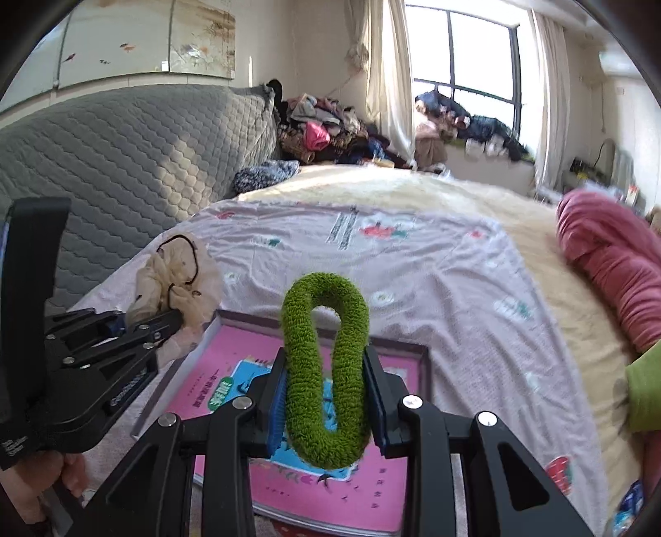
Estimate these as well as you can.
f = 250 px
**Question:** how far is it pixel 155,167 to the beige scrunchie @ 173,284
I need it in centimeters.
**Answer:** around 78.4 centimeters

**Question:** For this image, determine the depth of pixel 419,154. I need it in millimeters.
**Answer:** around 2039 millimeters

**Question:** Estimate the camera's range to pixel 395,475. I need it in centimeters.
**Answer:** around 19.1 centimeters

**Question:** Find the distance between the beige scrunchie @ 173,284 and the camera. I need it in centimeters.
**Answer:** around 17.2 centimeters

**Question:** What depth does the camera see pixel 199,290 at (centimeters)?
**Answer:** around 19.1 centimeters

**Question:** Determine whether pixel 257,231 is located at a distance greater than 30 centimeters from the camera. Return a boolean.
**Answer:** true

